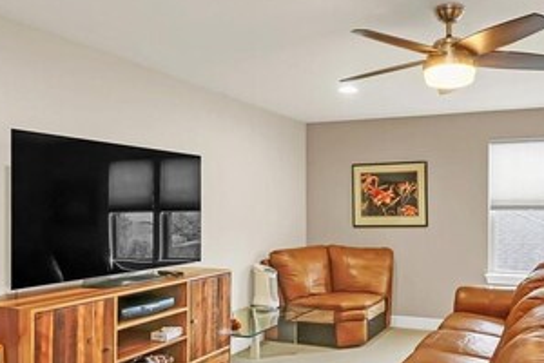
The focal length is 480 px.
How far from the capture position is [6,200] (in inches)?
121

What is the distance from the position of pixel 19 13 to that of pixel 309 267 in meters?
3.58

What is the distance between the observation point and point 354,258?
18.4 feet

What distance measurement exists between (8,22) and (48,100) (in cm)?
47

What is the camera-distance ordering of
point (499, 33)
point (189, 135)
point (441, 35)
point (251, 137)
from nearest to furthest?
point (499, 33), point (441, 35), point (189, 135), point (251, 137)

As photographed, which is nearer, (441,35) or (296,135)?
(441,35)

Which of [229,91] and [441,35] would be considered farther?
[229,91]

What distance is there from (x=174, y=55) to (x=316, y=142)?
2.91m

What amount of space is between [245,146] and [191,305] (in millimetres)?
1995

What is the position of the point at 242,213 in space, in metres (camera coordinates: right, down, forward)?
(-0.26, 0.33, 4.99)

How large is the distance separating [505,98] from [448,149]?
1.03m

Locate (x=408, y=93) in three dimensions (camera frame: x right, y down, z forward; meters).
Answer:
(1.30, -0.82, 4.40)

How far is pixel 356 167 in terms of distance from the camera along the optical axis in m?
5.92

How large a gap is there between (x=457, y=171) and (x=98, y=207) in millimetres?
3807

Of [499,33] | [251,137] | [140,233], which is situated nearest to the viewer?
[499,33]

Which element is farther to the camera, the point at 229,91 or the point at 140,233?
the point at 229,91

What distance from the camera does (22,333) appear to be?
262 cm

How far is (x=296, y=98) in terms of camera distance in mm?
4801

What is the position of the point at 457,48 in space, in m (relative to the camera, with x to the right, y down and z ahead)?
(0.94, -0.66, 2.31)

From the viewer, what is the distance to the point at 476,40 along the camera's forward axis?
2213mm

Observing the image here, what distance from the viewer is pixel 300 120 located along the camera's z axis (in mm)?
6056

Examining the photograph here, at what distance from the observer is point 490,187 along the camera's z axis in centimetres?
512

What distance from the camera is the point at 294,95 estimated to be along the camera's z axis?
4.64 meters
